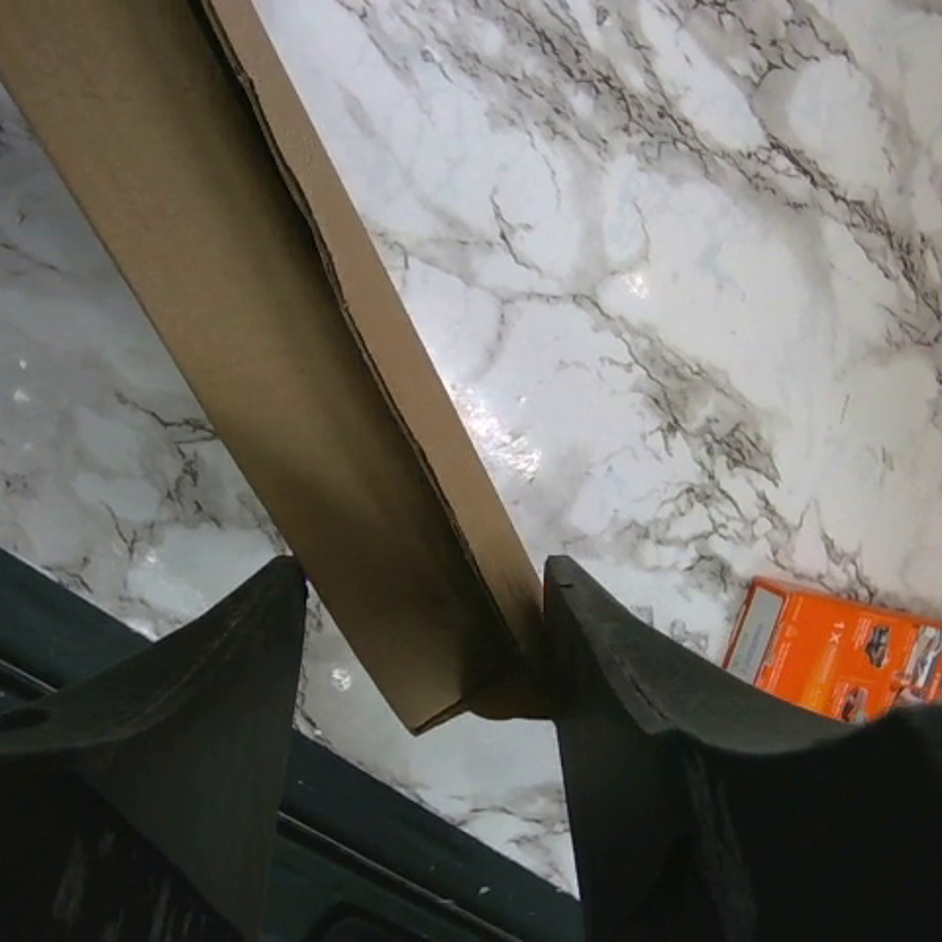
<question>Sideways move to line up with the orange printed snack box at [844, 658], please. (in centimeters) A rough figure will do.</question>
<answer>Roughly 19 centimeters right for the orange printed snack box at [844, 658].</answer>
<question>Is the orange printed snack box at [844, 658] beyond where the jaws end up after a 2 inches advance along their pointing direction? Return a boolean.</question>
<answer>true</answer>
